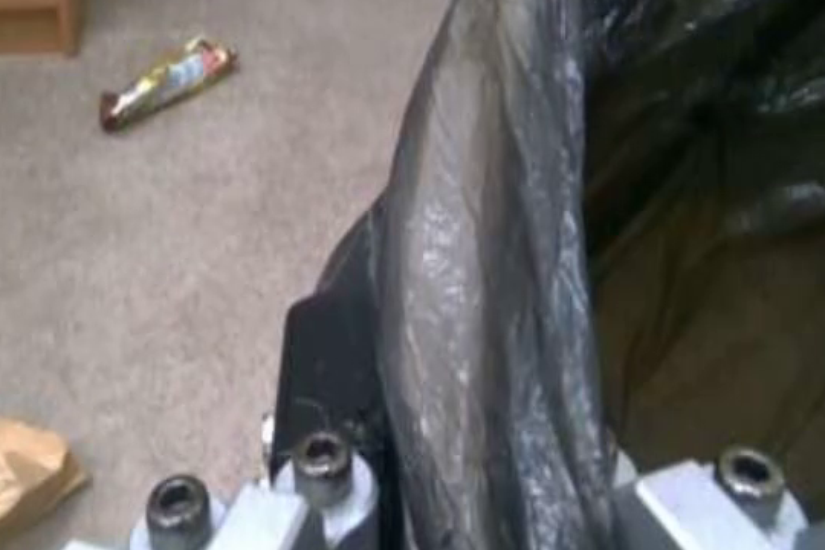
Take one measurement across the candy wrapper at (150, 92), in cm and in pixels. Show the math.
Real span ≈ 19.6 cm
Edges: (101, 122), (226, 47)
Span in pixels = √((226 - 101)² + (122 - 47)²) = 146 px
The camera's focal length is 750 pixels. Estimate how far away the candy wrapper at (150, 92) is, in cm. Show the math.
Distance = focal length × real span / span in pixels = 750 × 19.6 / 146 = 100.7 cm
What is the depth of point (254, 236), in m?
0.84
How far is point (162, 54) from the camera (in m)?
1.07
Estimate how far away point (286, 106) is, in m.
1.01
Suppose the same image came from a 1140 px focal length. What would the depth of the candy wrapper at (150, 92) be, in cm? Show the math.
Distance = focal length × real span / span in pixels = 1140 × 19.6 / 146 = 153.0 cm
